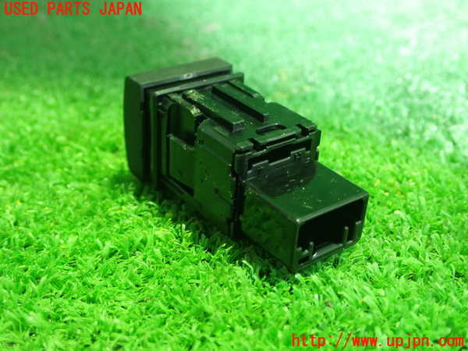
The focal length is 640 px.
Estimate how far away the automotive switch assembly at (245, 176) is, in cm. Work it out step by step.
Edge pixels: (124, 81), (362, 230)
True span ≈ 6.5 cm
Apparent span = √((362 - 124)² + (230 - 81)²) = 281 px
Distance from the camera = focal length · true span / apparent span = 640 · 6.5 / 281 = 14.8 cm
